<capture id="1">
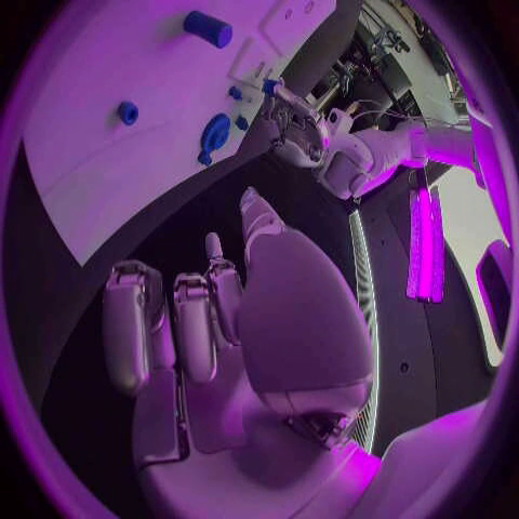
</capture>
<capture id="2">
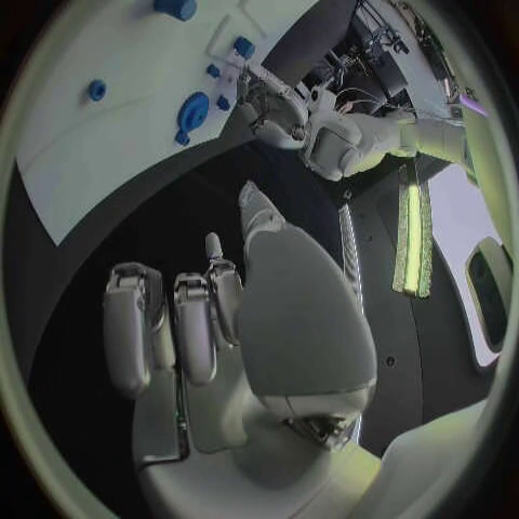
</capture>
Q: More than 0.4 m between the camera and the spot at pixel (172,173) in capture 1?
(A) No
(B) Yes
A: A
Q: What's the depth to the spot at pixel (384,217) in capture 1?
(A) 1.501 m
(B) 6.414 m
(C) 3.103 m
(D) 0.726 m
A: A
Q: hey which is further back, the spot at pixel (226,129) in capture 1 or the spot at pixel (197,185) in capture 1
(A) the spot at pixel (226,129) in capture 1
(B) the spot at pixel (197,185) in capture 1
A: B
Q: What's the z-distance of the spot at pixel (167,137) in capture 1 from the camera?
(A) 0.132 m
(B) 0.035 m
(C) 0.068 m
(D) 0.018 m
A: A
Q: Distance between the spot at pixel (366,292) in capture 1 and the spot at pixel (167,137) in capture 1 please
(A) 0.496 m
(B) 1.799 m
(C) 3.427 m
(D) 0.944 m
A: B
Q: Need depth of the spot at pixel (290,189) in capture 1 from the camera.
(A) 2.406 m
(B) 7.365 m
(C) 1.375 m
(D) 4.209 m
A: C
